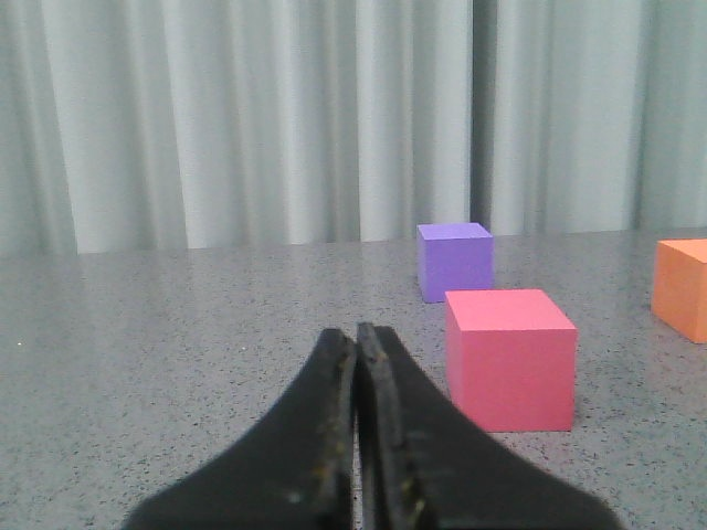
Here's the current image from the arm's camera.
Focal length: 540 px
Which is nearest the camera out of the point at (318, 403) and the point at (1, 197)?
point at (318, 403)
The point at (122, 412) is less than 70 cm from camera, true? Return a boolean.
True
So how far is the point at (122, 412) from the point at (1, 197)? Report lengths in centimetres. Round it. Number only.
52
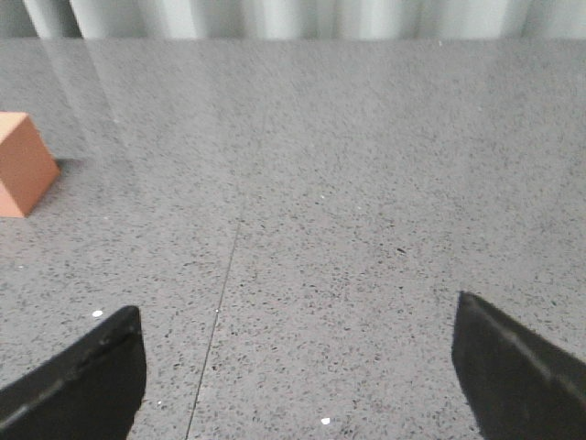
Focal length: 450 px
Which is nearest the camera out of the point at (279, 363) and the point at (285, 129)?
point at (279, 363)
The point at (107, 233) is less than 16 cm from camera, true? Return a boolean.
False
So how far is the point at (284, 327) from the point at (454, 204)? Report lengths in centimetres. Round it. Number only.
17
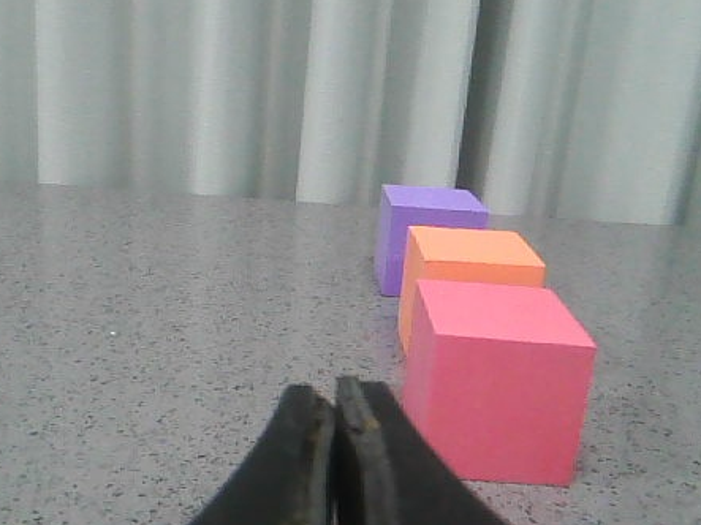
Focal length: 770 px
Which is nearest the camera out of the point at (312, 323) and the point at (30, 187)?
point at (312, 323)
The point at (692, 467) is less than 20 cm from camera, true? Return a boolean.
False
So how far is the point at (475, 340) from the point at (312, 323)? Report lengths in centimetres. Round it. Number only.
17
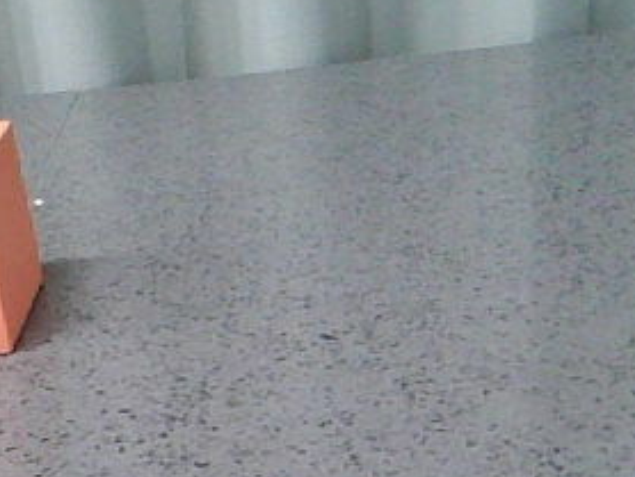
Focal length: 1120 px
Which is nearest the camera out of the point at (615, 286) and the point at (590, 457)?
point at (590, 457)
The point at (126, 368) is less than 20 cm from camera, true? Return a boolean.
False
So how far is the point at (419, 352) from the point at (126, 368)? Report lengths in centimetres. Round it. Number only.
9
